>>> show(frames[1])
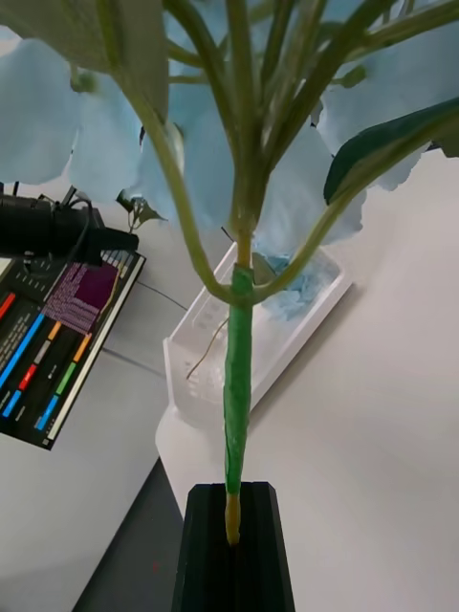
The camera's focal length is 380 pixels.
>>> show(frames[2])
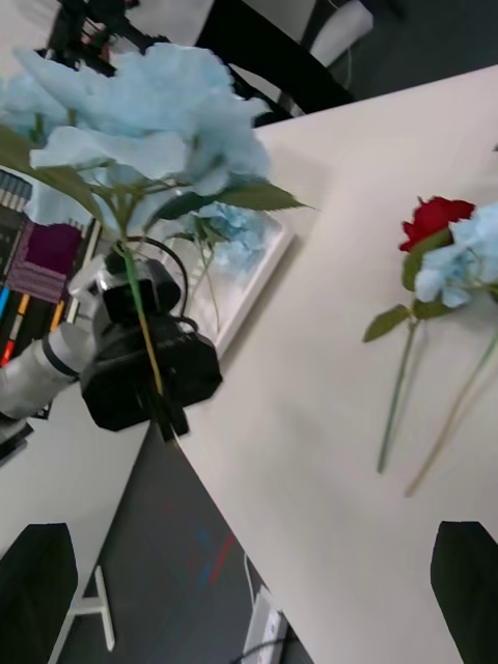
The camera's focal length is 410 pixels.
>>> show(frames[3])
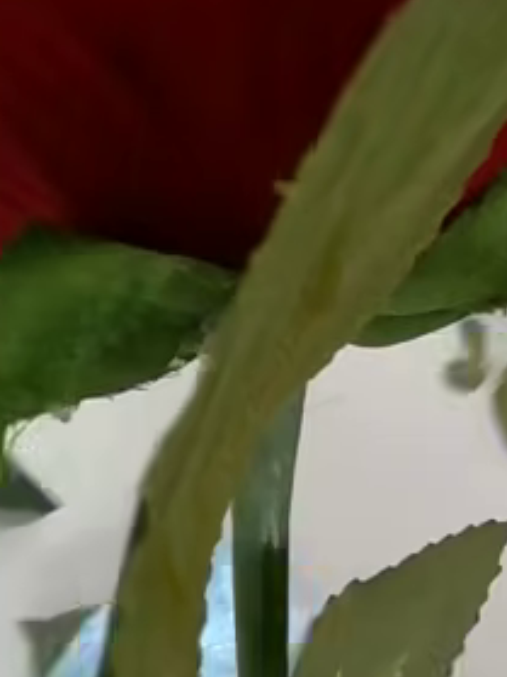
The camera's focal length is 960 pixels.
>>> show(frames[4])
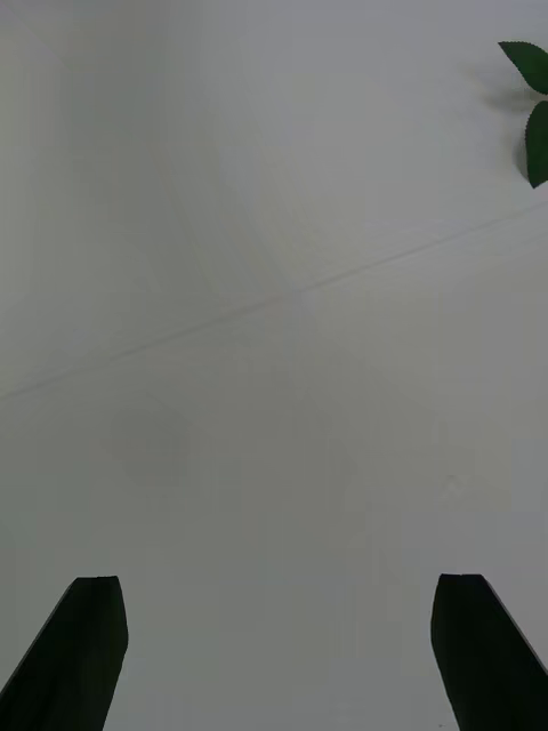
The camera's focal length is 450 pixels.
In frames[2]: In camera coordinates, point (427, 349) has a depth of 1.5 feet.
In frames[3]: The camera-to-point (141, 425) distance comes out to 1.7 feet.
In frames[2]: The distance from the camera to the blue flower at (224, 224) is 2.5 feet.
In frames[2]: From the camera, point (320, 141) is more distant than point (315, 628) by 0.8 feet.
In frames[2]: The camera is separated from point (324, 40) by 6.8 feet.
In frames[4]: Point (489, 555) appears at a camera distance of 0.9 feet.
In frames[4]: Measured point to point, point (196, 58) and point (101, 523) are 1.4 feet apart.
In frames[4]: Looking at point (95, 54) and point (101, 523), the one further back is point (95, 54).
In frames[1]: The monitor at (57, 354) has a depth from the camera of 5.9 feet.
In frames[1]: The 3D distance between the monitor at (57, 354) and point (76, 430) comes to 2.4 feet.
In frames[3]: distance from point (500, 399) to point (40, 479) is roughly 1.3 feet
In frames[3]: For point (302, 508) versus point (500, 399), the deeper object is point (500, 399).
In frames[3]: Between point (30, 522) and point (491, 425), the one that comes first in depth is point (30, 522).
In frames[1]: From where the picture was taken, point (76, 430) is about 7.5 feet away.
